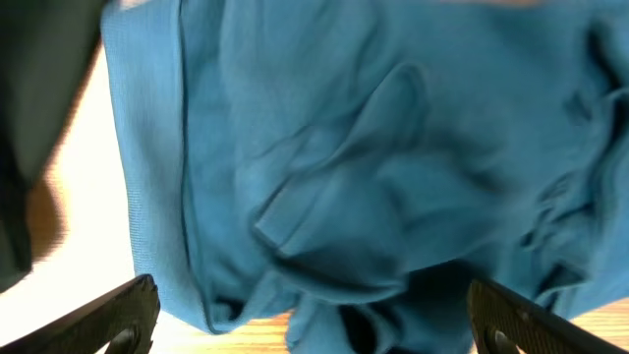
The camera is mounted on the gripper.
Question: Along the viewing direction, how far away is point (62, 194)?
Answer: 18 centimeters.

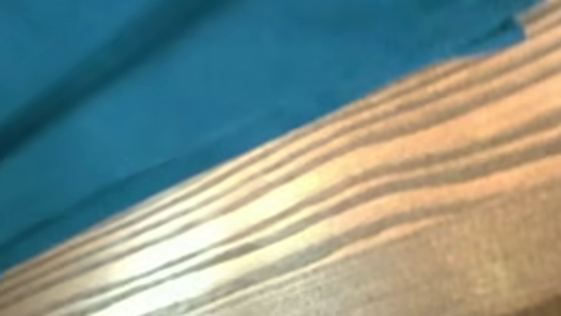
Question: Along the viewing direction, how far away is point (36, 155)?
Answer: 28 centimeters.

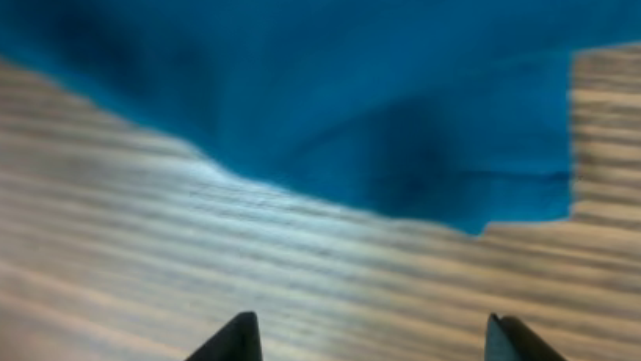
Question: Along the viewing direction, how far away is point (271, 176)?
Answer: 14 centimeters.

